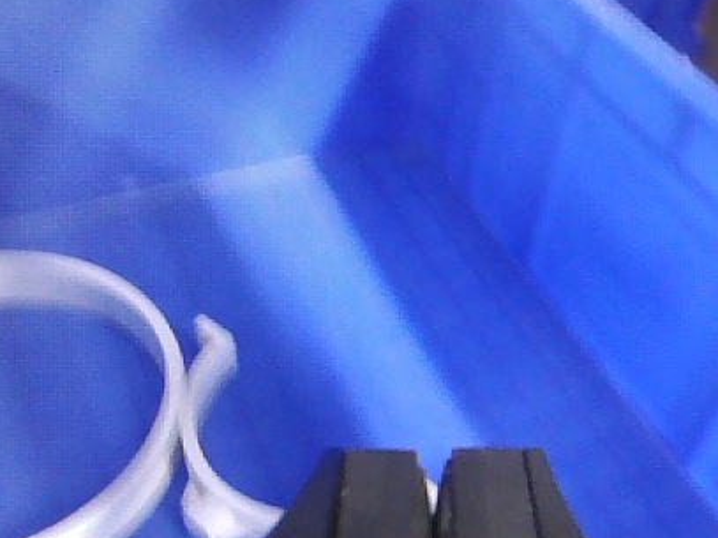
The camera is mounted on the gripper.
Q: Which of these is closer to the viewer: the blue plastic bin at 650,300 or pixel 392,526?
(1) pixel 392,526
(2) the blue plastic bin at 650,300
A: 1
Q: How far does the camera sit from pixel 316,455?
(1) 39 cm
(2) 69 cm
(3) 122 cm
A: 1
Q: How long would a straight line from pixel 316,455 to the blue plastic bin at 650,300 be?
(1) 16 cm
(2) 33 cm
A: 1
Q: Range to pixel 277,219?
(1) 71 cm
(2) 103 cm
(3) 49 cm
(4) 150 cm
A: 3
Q: Looking at this photo, what's the depth of pixel 82,209?
(1) 34 cm
(2) 48 cm
A: 2
